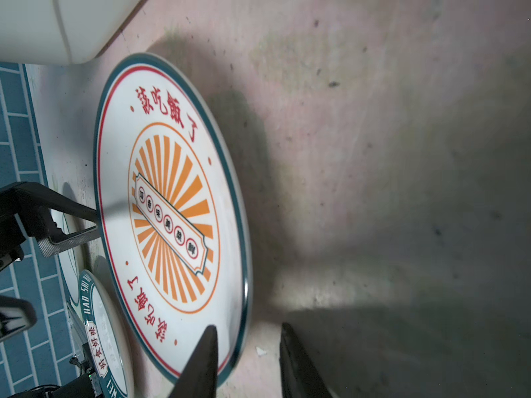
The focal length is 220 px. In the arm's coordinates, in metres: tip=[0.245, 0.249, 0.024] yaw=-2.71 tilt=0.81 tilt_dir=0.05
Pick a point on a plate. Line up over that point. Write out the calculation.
Plate: pixel (170, 205)
Spot straight below the gripper: (243, 332)
Offset right in the image ≈ -0.065 m
Offset up in the image ≈ 0.042 m
Image right, in the arm's axes = (cos(yaw), sin(yaw)) = (cos(-2.71), sin(-2.71)) = (-0.908, -0.418)
Image up, in the arm's axes = (-sin(yaw), cos(yaw)) = (0.418, -0.908)
Move = offset right × image right + offset up × image up = -0.065 × (-0.908, -0.418) + 0.042 × (0.418, -0.908) = (0.077, -0.011) m
Target = tip + move = (0.245, 0.249) + (0.077, -0.011) = (0.322, 0.238) m
Distance to move = √(0.077² + (-0.011)²) = 0.078 m
Lined up already (within 0.02 m)? 0.078 ≥ 0.02, so no
